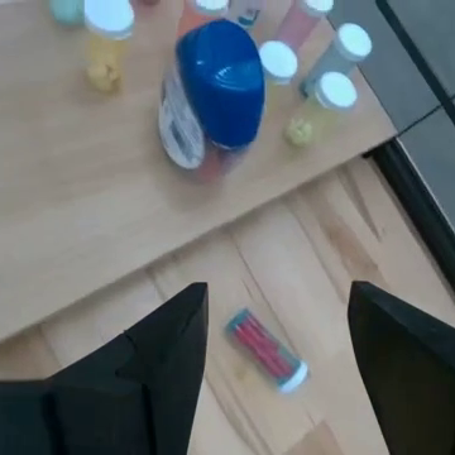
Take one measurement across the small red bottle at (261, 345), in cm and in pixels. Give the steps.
Real size ≈ 6.5 cm
Edge pixels: (233, 317), (299, 383)
Size in the image = √((299 - 233)² + (383 - 317)²) = 93 px
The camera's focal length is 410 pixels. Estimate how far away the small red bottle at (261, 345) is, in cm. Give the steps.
Distance = focal length · real size / size in the image = 410 · 6.5 / 93 = 28.7 cm
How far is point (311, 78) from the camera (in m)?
0.323
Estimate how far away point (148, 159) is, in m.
0.273
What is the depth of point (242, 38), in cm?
20.8
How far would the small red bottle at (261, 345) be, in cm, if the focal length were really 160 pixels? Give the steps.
Distance = focal length · real size / size in the image = 160 · 6.5 / 93 = 11.2 cm
